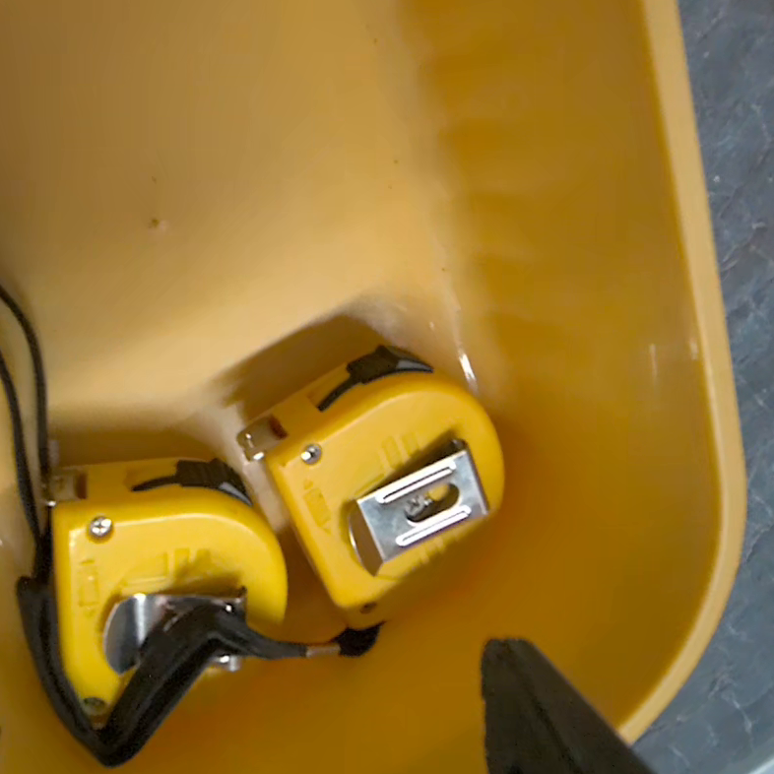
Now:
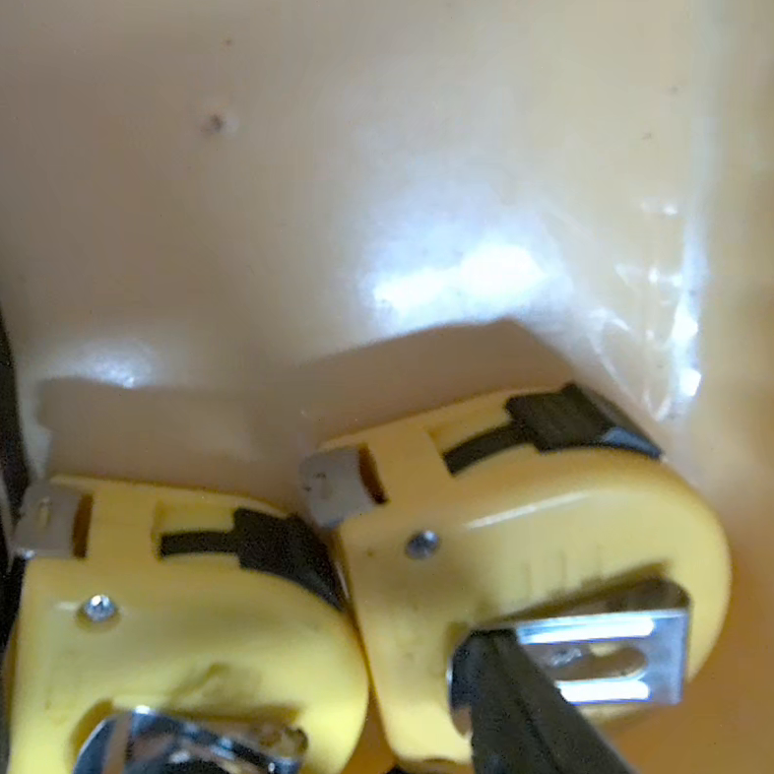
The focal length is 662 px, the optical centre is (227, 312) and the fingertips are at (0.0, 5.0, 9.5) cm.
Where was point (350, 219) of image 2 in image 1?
[238, 269]
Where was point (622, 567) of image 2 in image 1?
[430, 439]
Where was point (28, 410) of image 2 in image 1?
[51, 423]
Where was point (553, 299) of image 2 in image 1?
[364, 296]
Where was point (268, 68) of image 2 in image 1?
[177, 188]
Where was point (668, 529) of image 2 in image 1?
[448, 409]
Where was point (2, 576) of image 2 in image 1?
[39, 535]
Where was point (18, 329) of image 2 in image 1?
[49, 371]
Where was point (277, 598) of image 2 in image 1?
[210, 503]
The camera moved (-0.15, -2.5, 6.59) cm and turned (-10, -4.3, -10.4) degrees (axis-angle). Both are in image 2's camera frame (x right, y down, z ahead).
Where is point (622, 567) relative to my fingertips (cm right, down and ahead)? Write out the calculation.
In image 1: (430, 439)
Lens distortion: small
Without the rotation = (430, 439) rotated by (10, 4.3, 10.4) degrees = (464, 363)
Shift in y = 363 − 567 = -204 px
Pixels from centre = 363 − 312 = 51 px
Depth = (focal length × move down − pixels from centre × move ahead) ÷ shift = (662 × (-2.5) − 51 × 6.59) ÷ (-204) = (-1655 − 336.09) ÷ (-204) = -1991.09 ÷ (-204) = 9.8 cm
Right of the camera ≈ 5.9 cm
Down from the camera ≈ 3.5 cm
From the fingertips = (right, down, depth) − fingertips = (5.9, 3.5, 9.8) − (0.0, 5.0, 9.5) = (5.9, -1.5, 0.3) cm
Would the fingertips close on that exact spot? no
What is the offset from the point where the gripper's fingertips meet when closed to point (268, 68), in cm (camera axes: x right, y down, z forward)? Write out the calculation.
In image 1: (177, 188)
Lens distortion: small, but non-square pixels can throw off triangulation
Depth by eye ≈ 8.1 cm
Right of the camera ≈ 0.5 cm
Down from the camera ≈ -2.8 cm
From the fingertips = (right, down, depth) − fingertips = (0.5, -2.8, 8.1) − (0.0, 5.0, 9.5) = (0.5, -7.8, -1.4) cm
Would the fingertips close on that exact spot? no
